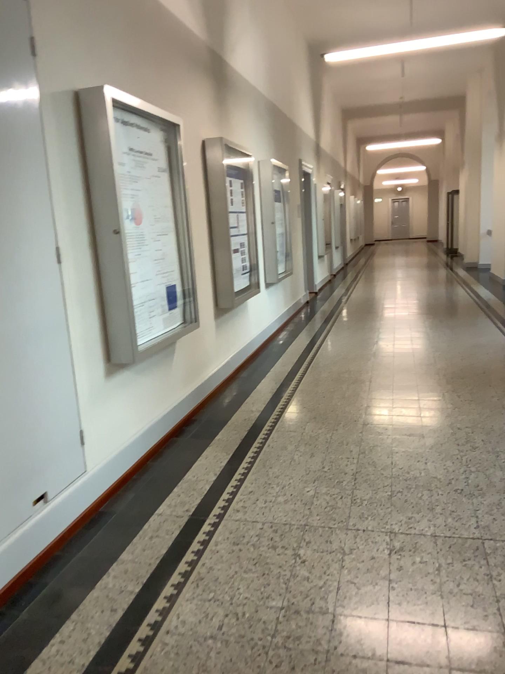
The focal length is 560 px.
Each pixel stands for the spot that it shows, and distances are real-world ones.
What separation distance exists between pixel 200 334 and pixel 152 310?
36.9 inches

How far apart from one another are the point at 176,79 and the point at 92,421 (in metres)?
2.73

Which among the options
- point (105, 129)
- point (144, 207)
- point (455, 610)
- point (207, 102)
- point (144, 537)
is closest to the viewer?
point (455, 610)

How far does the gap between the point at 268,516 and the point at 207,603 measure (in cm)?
68

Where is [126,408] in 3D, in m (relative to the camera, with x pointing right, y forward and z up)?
(-0.78, 3.41, -0.45)

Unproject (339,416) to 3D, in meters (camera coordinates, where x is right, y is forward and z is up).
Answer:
(0.64, 4.16, -0.60)

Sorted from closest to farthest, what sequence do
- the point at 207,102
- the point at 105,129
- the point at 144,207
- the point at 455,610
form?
the point at 455,610 → the point at 105,129 → the point at 144,207 → the point at 207,102

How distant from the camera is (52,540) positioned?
261 cm

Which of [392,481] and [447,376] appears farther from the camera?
[447,376]

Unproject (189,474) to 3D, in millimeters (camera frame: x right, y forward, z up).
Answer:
(-387, 3367, -837)

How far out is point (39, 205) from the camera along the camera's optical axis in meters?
2.56

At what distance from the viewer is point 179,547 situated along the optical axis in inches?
102

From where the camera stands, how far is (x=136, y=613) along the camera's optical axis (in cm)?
217

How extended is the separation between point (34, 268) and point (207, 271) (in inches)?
88.6

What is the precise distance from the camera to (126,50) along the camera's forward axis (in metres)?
3.45

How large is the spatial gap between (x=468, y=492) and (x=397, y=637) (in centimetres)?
116

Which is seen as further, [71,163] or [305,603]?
[71,163]

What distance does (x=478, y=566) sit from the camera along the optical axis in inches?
91.8

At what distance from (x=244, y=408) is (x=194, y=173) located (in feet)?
6.31

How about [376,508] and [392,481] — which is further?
[392,481]

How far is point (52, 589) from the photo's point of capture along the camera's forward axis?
234 cm

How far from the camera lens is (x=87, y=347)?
2982 millimetres

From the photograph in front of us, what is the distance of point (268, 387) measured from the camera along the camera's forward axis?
196 inches
